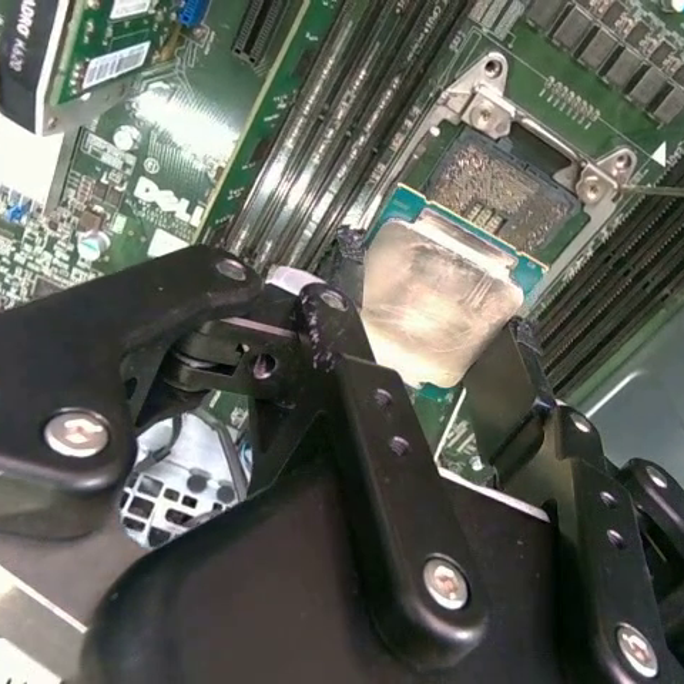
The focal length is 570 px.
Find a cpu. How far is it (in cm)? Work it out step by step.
Position in the image: (438, 292)
Opposite edges: (363, 259), (493, 333)
Span in pixels = sqrt((493 - 363)^2 + (333 - 259)^2) = 150 px
True span: about 4.0 cm
Depth = focal length * true span / span in pixels = 570 * 4.0 / 150 = 15.2 cm
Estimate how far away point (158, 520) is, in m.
0.282
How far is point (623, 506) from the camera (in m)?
0.095
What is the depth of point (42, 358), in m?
0.066
